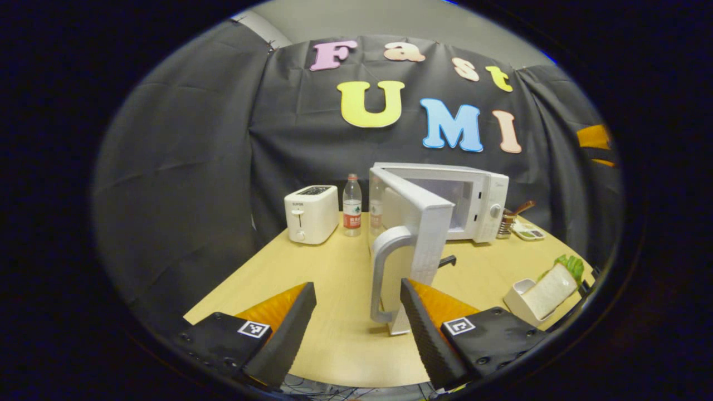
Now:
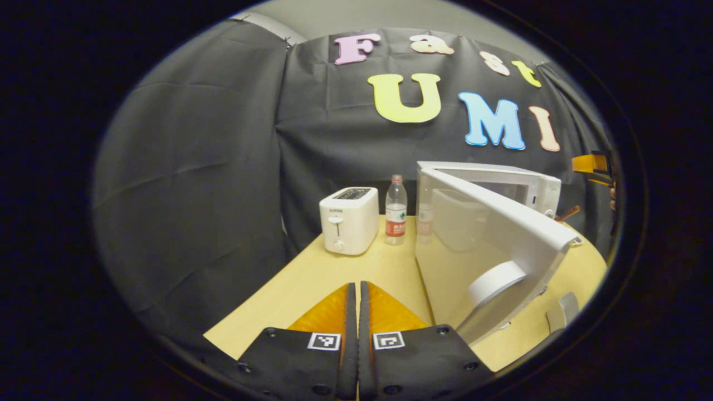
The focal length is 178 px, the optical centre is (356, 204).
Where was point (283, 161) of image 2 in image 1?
[254, 161]
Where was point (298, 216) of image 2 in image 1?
[267, 213]
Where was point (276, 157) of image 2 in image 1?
[247, 158]
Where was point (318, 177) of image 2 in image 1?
[286, 177]
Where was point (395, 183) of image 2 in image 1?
[351, 181]
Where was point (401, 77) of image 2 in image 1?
[368, 84]
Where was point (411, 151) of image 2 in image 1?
[371, 153]
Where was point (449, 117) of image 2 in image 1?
[409, 122]
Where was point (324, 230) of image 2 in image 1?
[288, 223]
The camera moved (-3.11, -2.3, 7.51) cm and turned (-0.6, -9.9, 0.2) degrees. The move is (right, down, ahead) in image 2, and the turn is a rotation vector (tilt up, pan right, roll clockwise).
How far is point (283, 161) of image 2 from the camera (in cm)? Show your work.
Match in image 1: (254, 161)
Lens distortion: too large to triangulate
Depth by eye ≈ 83.5 cm
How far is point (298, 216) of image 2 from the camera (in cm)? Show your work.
Match in image 1: (267, 213)
Lens distortion: too large to triangulate
Depth by eye ≈ 94.6 cm
